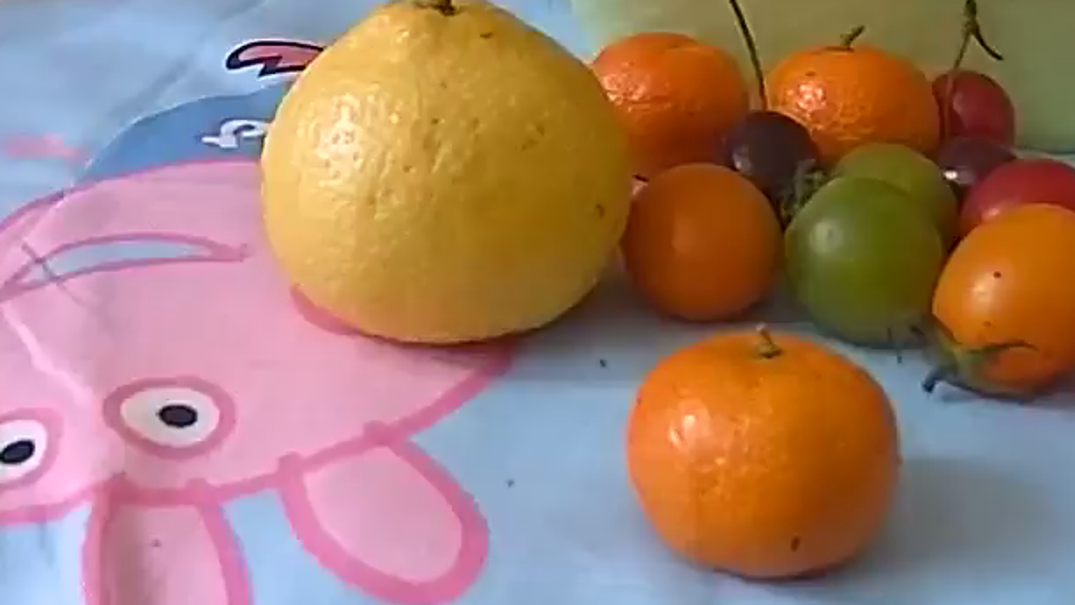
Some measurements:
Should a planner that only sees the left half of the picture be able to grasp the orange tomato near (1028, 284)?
No.
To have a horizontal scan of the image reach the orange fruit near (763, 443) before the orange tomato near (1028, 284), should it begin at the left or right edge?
Left.
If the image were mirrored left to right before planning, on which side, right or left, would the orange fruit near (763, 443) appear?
Left.
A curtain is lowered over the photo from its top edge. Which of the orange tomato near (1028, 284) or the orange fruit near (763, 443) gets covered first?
The orange tomato.
